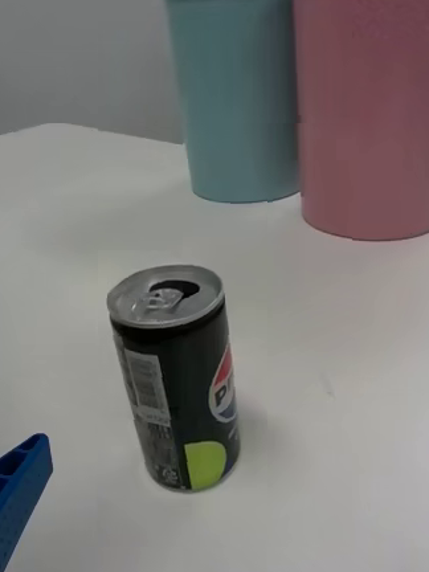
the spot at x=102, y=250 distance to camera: 53.0 cm
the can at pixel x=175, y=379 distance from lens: 22.7 cm
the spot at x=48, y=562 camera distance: 23.8 cm
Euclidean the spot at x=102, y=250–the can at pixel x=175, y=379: 32.7 cm
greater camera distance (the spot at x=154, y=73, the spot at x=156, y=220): the spot at x=154, y=73
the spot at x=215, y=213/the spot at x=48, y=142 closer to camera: the spot at x=215, y=213
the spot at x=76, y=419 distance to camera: 31.9 cm
